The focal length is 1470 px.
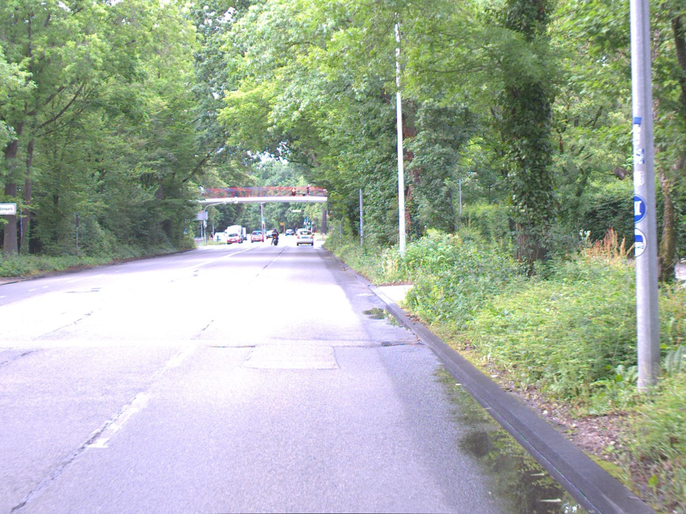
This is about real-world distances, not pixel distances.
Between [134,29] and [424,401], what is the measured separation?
47.9m

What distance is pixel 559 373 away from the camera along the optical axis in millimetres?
11864

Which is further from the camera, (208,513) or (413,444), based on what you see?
(413,444)

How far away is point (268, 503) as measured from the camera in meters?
7.95

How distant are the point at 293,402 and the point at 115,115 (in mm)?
62505

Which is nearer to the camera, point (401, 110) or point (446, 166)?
point (446, 166)

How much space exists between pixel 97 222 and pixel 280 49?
121 ft

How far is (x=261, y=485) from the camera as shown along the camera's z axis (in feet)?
28.2

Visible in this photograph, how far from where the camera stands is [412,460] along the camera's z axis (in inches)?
378

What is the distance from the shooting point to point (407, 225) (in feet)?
145

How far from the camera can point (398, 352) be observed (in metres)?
17.8

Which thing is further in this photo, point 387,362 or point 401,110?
point 401,110

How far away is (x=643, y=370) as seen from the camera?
11026 mm

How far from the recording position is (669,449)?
8.00 meters

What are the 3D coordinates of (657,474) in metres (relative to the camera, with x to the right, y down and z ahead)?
(1.76, 1.21, 8.25)

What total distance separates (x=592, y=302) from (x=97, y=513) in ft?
21.0

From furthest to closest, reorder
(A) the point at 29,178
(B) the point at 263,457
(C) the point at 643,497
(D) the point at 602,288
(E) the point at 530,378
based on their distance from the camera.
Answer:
(A) the point at 29,178 → (D) the point at 602,288 → (E) the point at 530,378 → (B) the point at 263,457 → (C) the point at 643,497

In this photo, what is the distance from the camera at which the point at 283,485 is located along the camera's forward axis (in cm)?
856

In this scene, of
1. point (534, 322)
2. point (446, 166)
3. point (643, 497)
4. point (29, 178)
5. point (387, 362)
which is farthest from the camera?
point (29, 178)

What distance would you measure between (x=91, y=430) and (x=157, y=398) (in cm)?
208

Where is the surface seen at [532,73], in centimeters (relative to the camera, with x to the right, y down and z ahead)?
(247, -238, 1916)

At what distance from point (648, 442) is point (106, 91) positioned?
60.9m

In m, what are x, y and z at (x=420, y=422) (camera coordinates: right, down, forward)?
(0.59, 1.26, 11.21)
